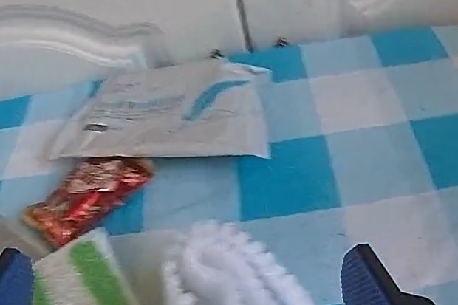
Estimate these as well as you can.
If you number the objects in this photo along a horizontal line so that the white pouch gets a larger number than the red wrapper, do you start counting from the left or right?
Left
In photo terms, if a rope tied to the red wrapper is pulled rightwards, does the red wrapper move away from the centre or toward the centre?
Toward the centre
